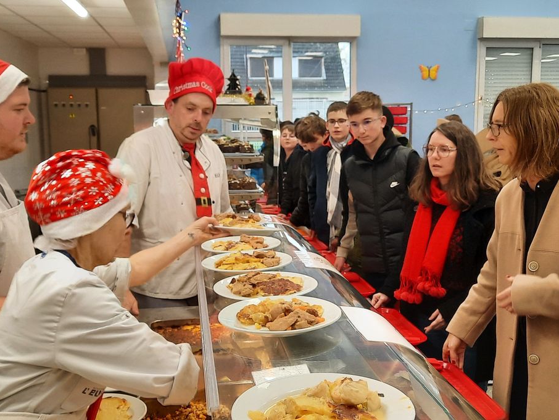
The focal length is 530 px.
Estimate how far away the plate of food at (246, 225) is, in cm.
266.4
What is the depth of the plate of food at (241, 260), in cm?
211.9
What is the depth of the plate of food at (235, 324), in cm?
149.8
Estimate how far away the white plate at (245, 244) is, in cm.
245.7
